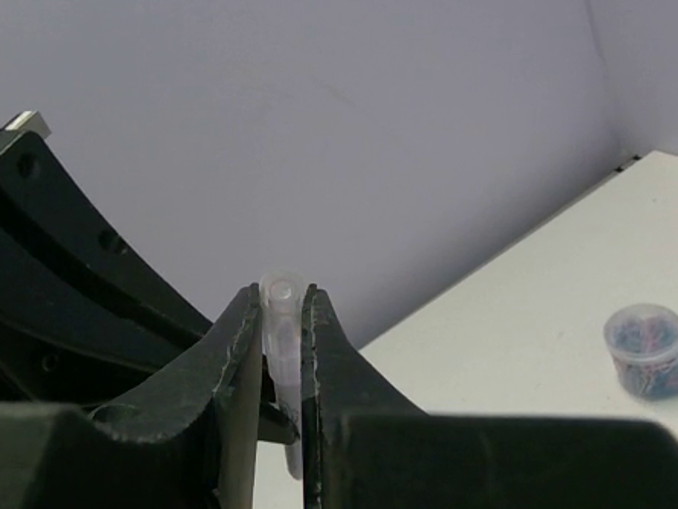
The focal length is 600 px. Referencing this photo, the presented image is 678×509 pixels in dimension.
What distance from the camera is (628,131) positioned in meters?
0.788

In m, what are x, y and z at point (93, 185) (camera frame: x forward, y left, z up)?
(0.582, 0.245, 0.069)

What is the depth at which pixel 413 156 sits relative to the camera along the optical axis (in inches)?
27.70

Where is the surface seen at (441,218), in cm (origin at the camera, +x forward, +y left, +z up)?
(74.6, -12.5, 4.5)

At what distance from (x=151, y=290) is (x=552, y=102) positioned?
68.2 centimetres

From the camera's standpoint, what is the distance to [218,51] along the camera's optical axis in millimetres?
582

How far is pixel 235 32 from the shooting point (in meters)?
0.582

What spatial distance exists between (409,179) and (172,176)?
0.274 meters

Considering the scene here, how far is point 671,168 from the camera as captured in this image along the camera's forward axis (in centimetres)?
72.4

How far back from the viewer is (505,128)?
73.6cm

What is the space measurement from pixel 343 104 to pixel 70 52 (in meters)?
0.280

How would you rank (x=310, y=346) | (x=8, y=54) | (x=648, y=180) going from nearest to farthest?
(x=310, y=346)
(x=8, y=54)
(x=648, y=180)

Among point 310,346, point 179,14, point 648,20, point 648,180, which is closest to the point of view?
point 310,346

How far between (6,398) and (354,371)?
14.0 centimetres

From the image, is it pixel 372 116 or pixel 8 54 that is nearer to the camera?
pixel 8 54

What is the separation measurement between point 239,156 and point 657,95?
0.491 m

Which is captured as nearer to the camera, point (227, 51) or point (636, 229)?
point (227, 51)

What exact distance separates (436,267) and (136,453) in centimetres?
73.7

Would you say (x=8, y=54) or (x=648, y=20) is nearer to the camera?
(x=8, y=54)

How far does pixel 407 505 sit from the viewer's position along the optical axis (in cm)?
3.2

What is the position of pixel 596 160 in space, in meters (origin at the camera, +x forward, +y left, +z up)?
(0.806, -0.340, 0.125)

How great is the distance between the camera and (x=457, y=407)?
588 millimetres

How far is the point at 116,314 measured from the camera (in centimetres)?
17.8
